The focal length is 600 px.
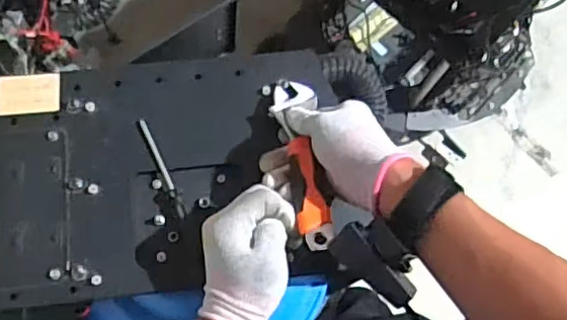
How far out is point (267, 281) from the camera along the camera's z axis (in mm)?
472

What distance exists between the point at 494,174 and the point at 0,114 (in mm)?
1384

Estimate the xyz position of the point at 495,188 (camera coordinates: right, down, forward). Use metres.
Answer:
(0.569, 0.077, 1.658)

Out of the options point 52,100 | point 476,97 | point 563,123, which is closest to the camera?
point 52,100

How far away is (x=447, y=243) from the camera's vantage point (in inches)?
17.03

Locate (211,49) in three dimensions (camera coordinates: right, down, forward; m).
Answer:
(-0.121, -0.186, 0.994)

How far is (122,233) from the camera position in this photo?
545mm

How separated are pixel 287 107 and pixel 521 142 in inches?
47.53

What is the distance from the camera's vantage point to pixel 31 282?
518mm

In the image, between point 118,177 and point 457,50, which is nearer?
point 118,177

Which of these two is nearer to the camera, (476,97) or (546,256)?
(546,256)

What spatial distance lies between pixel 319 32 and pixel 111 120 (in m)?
0.915

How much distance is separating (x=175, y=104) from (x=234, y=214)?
6.07 inches

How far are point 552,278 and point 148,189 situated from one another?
343 millimetres

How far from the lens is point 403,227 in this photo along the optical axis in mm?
455

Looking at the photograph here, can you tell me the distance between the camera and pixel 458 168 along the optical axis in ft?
4.980

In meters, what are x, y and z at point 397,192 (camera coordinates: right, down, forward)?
(0.085, 0.024, 0.456)

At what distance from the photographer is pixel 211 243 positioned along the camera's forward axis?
487mm

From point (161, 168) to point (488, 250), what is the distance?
29.5cm

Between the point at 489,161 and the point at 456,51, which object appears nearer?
the point at 456,51

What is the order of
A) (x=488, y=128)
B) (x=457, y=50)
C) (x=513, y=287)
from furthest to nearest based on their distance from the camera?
(x=488, y=128)
(x=457, y=50)
(x=513, y=287)

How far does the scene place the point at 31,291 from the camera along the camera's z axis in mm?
517

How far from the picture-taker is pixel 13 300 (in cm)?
51.3
